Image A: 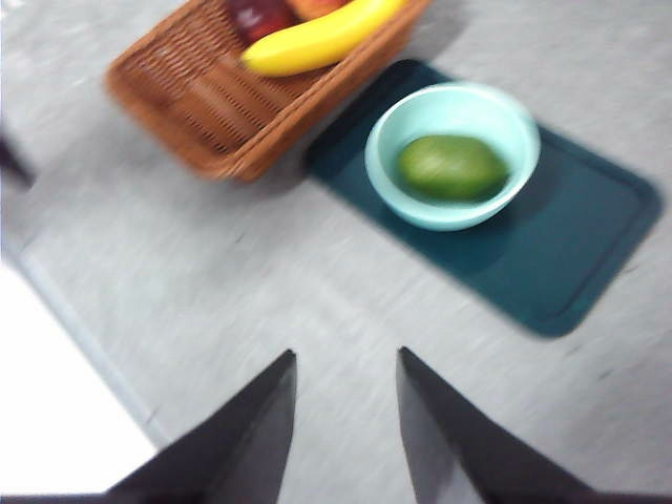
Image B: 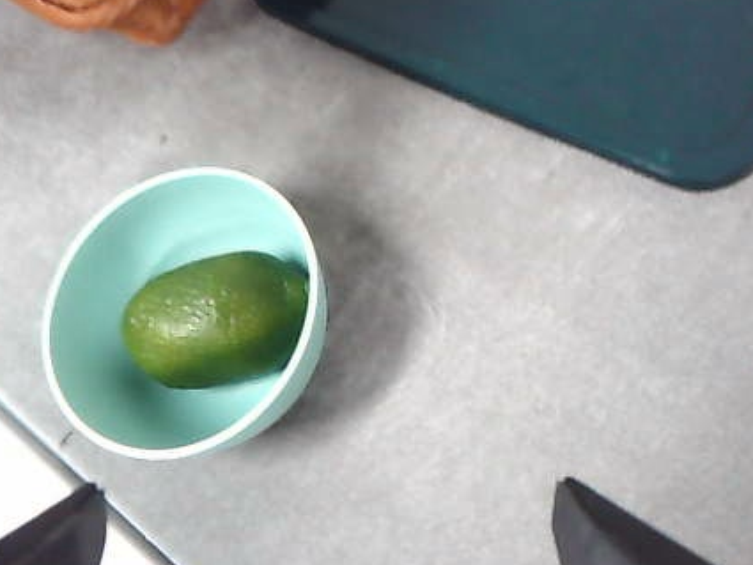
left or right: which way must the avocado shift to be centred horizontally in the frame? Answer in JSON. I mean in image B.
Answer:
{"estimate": "right"}
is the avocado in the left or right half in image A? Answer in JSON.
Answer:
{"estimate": "right"}
